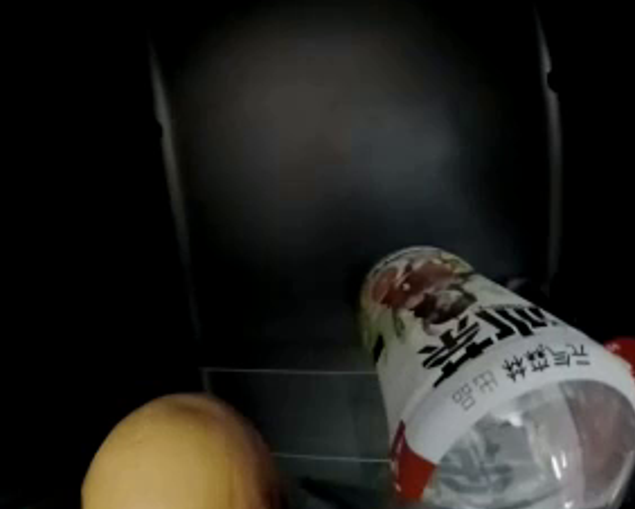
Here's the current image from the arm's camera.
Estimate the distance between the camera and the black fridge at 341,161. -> 25.9 cm
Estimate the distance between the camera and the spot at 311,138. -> 25.8 cm
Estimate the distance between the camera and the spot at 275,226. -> 26.6 cm
